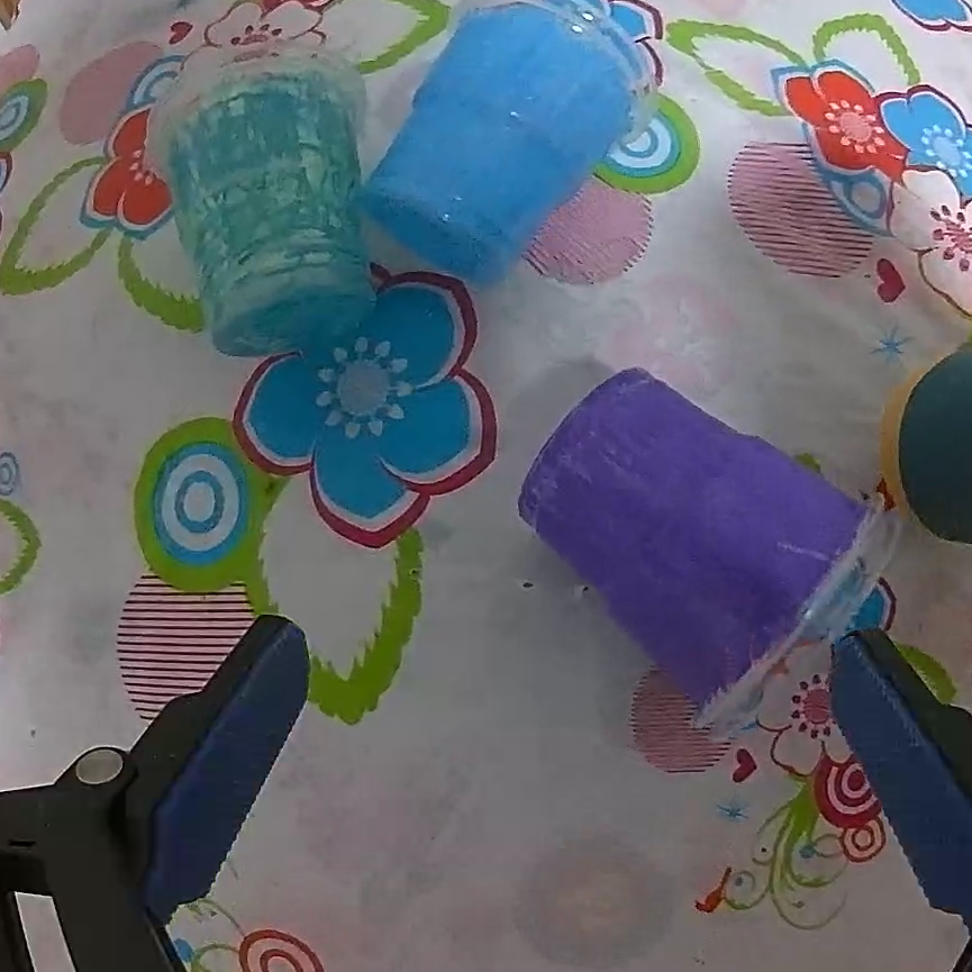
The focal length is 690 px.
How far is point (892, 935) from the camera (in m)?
0.174
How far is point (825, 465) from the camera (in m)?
0.219
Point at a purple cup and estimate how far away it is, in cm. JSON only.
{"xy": [703, 538], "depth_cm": 14.9}
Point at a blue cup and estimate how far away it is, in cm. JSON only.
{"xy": [535, 87], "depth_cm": 18.0}
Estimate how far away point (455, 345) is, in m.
0.222
